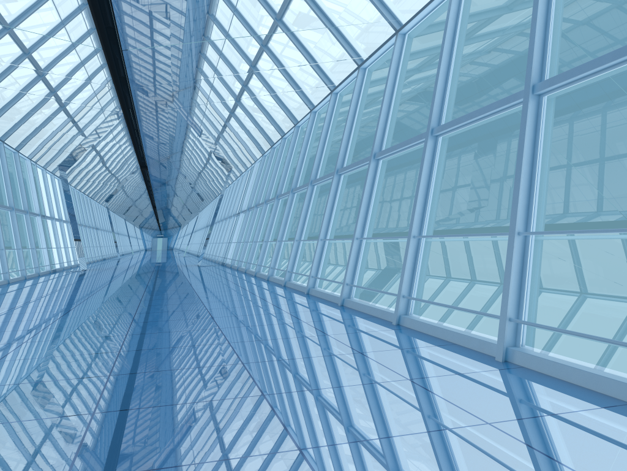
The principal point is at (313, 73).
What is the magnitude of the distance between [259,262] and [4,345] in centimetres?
1036

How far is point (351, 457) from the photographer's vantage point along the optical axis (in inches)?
91.6

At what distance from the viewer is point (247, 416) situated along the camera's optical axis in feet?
9.58

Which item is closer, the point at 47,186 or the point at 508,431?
the point at 508,431

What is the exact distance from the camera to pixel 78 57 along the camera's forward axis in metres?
7.80

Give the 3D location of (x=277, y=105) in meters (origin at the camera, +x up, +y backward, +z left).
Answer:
(-0.82, -13.20, 0.91)

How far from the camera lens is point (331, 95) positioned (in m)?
13.0

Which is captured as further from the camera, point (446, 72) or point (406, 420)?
point (446, 72)

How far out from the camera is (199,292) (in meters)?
10.5

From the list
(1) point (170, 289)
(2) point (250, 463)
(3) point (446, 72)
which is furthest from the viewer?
(1) point (170, 289)

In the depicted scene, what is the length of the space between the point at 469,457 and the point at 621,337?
50.6 meters

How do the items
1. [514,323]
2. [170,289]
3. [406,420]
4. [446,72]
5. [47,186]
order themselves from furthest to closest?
[47,186] > [170,289] > [446,72] > [514,323] > [406,420]

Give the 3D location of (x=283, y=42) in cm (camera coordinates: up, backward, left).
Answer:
(51, -854, 49)

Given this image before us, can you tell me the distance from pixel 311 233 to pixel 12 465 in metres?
22.7

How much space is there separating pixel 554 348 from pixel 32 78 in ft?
142

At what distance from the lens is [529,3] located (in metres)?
50.6

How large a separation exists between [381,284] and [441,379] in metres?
26.5

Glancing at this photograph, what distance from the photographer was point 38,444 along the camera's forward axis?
2.59 m

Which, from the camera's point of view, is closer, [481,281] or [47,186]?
[47,186]

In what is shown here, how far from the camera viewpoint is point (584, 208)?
44.6 metres

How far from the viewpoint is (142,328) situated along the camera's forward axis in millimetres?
6119

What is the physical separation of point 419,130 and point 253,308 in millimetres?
30844

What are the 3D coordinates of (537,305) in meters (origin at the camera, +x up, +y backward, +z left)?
(-17.57, -39.43, -17.02)
